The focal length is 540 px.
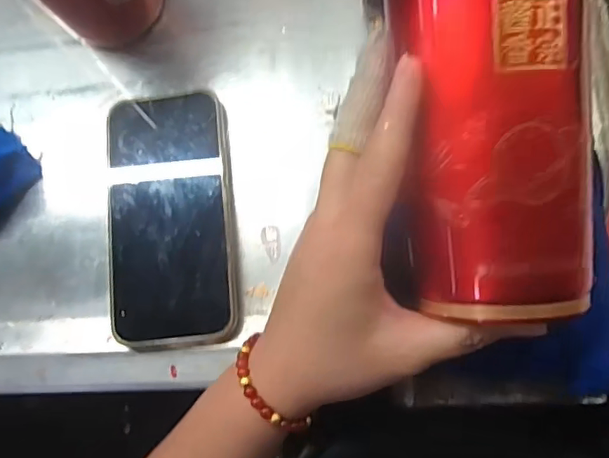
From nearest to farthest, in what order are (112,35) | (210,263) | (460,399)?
(460,399) → (210,263) → (112,35)

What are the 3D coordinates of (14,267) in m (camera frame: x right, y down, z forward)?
(-0.191, 0.025, 0.353)

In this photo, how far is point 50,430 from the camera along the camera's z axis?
121.6cm

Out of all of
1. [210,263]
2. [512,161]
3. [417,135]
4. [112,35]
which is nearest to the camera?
[512,161]

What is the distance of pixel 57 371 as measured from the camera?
338 mm

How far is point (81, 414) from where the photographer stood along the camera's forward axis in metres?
1.270

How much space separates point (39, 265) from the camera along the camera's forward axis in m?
0.351

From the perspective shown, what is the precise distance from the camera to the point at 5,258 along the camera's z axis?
35.5cm

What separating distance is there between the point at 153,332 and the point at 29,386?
9.2cm

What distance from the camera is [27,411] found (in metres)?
1.178

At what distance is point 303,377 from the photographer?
0.247m

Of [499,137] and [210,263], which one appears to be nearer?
[499,137]

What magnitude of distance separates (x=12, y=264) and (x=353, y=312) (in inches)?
9.70

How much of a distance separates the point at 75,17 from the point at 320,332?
10.11 inches

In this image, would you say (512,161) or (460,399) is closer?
(512,161)

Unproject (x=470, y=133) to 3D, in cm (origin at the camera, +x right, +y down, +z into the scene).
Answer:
(6.5, -3.7, 20.9)

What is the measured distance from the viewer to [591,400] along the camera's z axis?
26.3cm

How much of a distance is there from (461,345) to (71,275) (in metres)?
0.249

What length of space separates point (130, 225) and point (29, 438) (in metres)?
1.078

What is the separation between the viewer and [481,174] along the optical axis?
210 millimetres

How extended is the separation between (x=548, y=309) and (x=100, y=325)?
25.9cm

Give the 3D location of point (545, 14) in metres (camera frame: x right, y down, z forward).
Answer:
(0.091, -0.081, 0.202)
